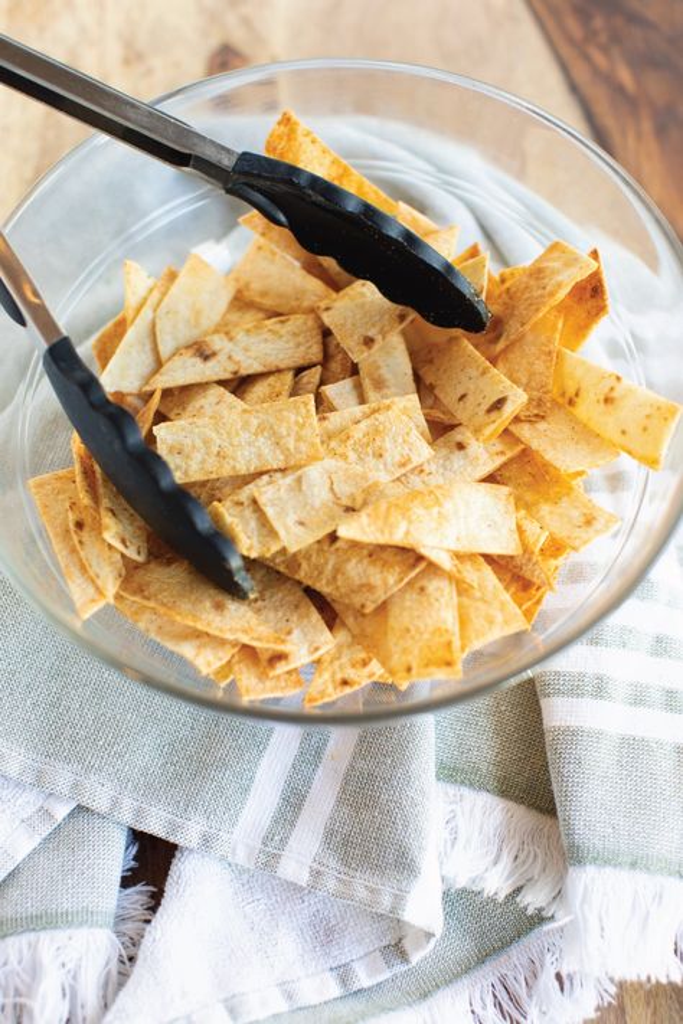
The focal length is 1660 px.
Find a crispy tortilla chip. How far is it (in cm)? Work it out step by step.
Position in the image: (440, 520)
Edge pixels: (339, 524), (515, 519)
Apparent size = √((515 - 339)² + (524 - 519)²) = 176 px
True size ≈ 6.2 cm
Depth = focal length · true size / apparent size = 1660 · 6.2 / 176 = 58.5 cm
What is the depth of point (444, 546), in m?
0.58
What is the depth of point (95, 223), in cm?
73.8
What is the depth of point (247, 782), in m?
0.64
